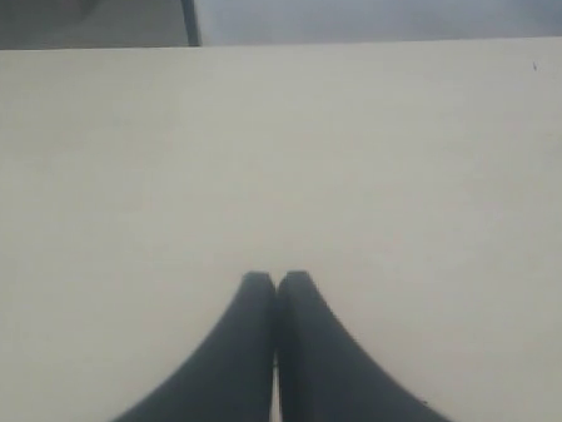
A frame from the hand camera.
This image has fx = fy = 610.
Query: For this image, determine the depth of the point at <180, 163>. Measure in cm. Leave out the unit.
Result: 48.5
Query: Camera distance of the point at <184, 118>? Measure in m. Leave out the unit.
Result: 0.542
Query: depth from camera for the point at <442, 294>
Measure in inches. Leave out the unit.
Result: 14.2
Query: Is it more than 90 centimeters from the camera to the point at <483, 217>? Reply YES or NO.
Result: NO
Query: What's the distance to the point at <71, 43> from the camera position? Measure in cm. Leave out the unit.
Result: 230.2
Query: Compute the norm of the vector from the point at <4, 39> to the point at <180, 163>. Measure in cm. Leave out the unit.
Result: 220.9
